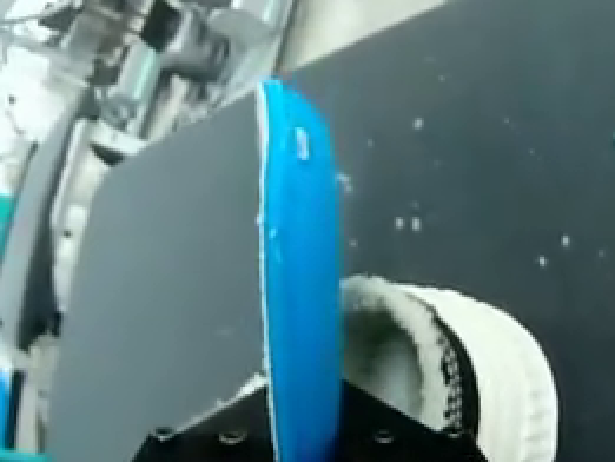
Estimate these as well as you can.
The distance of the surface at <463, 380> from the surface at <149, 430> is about 28 centimetres.
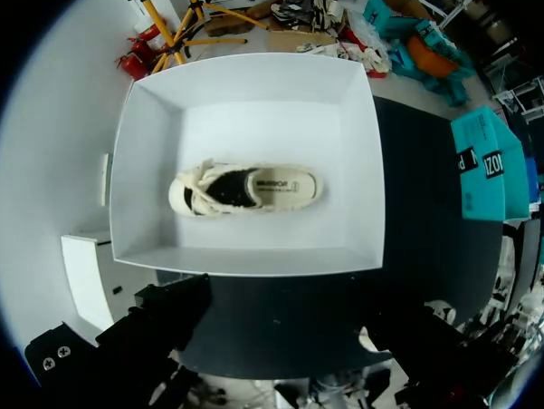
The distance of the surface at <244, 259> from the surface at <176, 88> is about 33 centimetres.
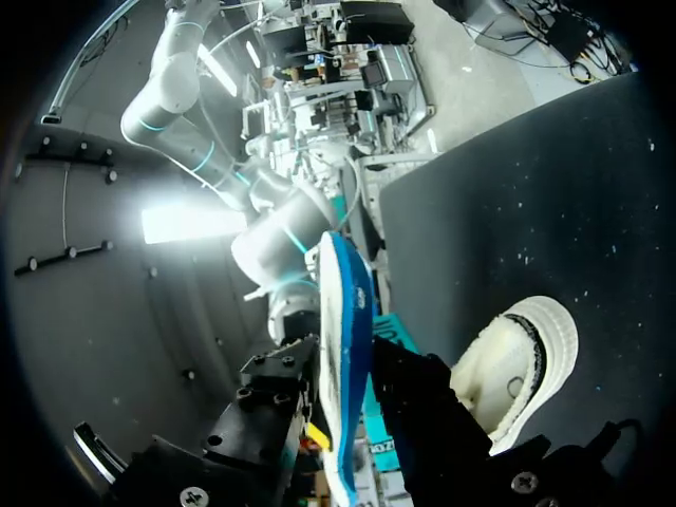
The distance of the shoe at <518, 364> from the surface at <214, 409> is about 372 centimetres.
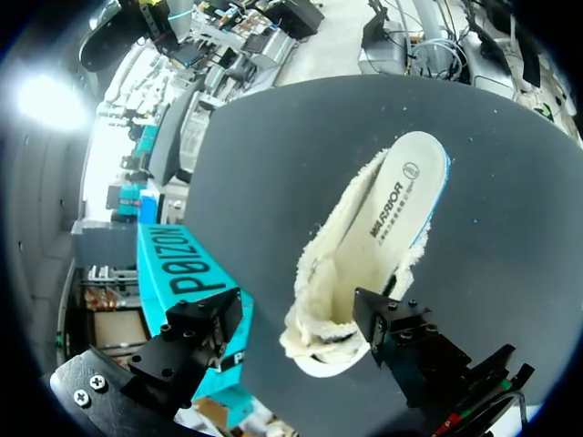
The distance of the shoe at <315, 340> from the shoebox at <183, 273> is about 27 centimetres.
